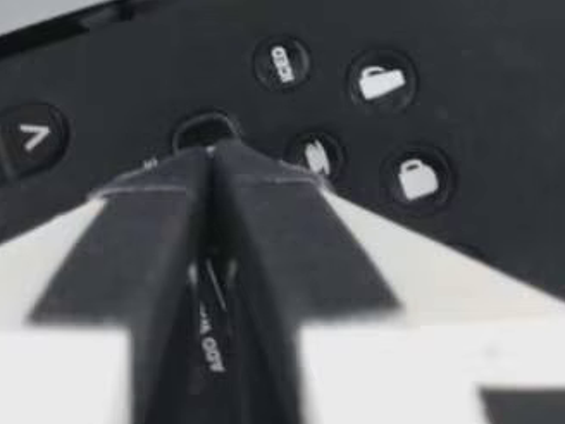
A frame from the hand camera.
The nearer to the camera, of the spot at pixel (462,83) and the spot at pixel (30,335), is the spot at pixel (30,335).
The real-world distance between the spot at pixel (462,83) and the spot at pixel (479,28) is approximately 9 mm.
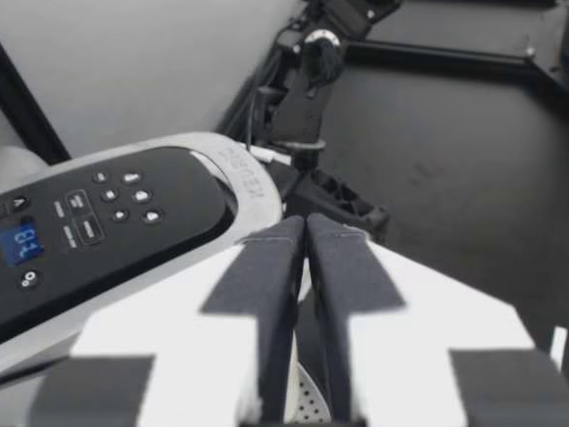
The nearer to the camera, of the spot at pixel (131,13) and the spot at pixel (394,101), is the spot at pixel (131,13).
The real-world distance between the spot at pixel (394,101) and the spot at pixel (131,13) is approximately 311 mm.
